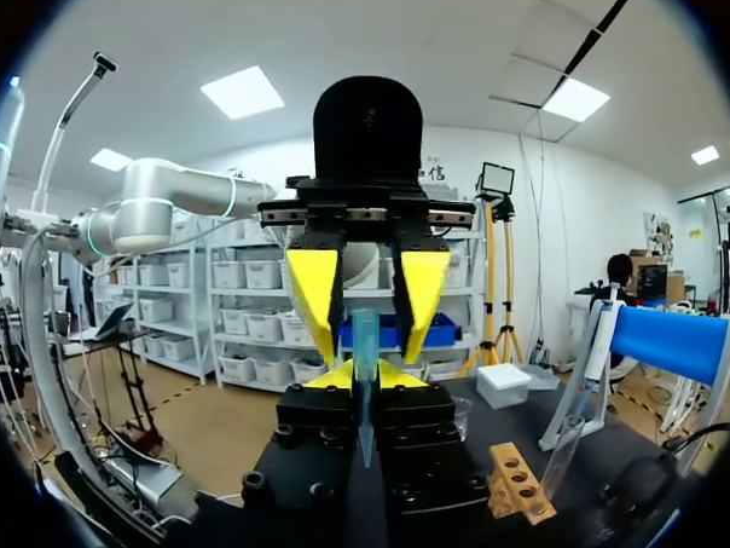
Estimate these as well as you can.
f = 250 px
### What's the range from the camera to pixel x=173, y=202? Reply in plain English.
Looking through the camera, pixel x=173, y=202 is about 39 centimetres away.

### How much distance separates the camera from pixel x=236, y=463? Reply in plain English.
The camera is separated from pixel x=236, y=463 by 103 centimetres.

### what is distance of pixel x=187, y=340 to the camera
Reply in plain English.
From where the picture was taken, pixel x=187, y=340 is about 232 centimetres away.

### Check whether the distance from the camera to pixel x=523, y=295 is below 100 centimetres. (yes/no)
No

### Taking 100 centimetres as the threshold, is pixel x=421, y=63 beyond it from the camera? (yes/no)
Yes

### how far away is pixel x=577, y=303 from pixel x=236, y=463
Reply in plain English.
Measured point to point, pixel x=236, y=463 and pixel x=577, y=303 are 294 centimetres apart.

